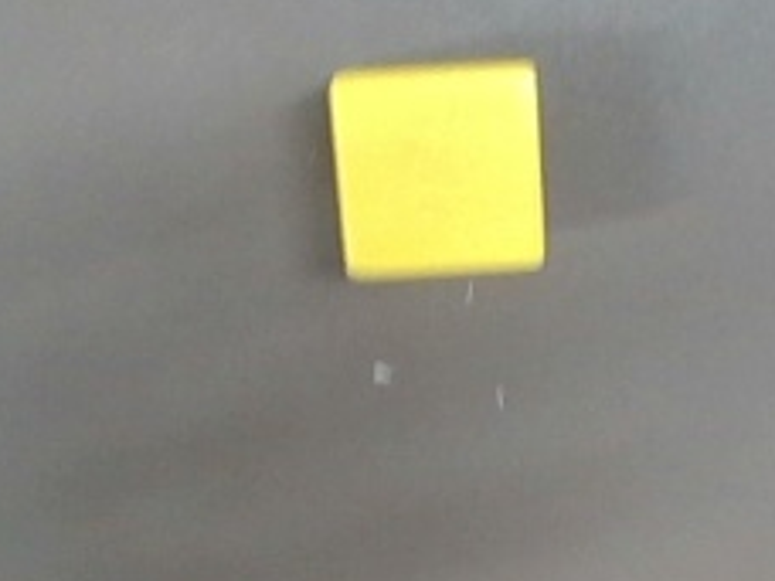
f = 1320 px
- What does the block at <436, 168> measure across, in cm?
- approximately 5.5 centimetres
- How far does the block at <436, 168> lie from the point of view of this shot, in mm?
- approximately 331 millimetres
